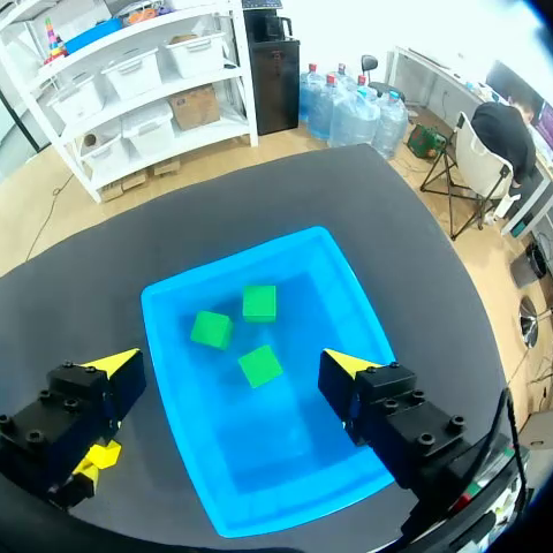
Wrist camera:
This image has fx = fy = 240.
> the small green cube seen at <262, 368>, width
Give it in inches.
1.1
